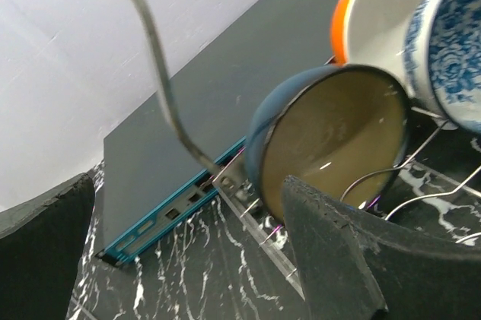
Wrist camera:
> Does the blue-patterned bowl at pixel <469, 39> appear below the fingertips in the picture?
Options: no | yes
no
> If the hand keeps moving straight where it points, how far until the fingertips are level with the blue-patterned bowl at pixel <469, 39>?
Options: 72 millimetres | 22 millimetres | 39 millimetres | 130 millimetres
130 millimetres
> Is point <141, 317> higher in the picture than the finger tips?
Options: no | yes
no
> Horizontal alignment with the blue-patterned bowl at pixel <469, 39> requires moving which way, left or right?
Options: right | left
right
